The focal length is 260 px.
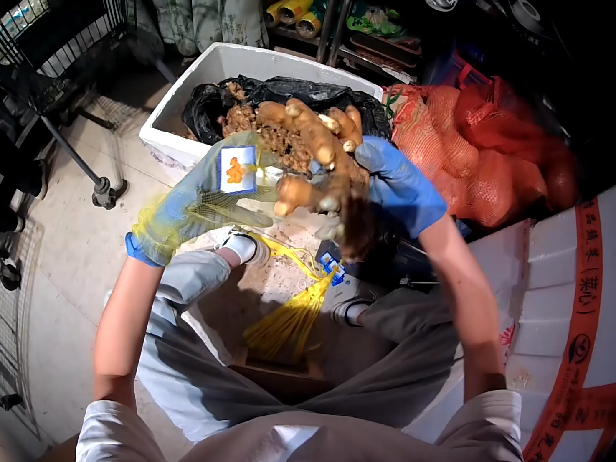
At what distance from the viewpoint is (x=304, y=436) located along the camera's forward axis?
208mm

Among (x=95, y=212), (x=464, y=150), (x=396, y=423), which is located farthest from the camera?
(x=95, y=212)

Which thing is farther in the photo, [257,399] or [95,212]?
[95,212]

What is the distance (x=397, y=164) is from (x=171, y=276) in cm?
49.3

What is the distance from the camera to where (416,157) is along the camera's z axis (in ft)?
1.793

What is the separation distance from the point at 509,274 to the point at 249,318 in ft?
2.391

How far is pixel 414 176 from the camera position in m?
0.254

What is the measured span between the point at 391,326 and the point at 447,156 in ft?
1.408

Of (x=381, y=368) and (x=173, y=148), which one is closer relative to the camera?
(x=381, y=368)

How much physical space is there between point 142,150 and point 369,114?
0.856 m

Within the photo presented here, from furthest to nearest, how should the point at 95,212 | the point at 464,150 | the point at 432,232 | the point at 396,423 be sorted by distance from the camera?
the point at 95,212 > the point at 464,150 > the point at 396,423 > the point at 432,232

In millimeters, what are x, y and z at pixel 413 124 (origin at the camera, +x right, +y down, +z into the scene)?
(266, -259, 559)

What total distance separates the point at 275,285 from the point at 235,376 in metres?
0.373

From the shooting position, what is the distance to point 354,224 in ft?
0.605

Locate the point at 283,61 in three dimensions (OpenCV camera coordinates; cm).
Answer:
(-6.3, -54.3, 69.0)

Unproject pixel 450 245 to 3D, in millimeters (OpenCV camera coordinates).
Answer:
(171, 16, 272)

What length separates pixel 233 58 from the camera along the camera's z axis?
705 mm

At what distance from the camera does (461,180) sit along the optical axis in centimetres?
57.5

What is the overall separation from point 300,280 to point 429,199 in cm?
58.7

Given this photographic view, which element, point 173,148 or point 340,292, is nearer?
point 173,148

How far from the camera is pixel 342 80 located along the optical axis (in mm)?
692

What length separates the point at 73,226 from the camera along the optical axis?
68.1cm

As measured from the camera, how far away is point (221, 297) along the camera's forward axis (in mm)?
727
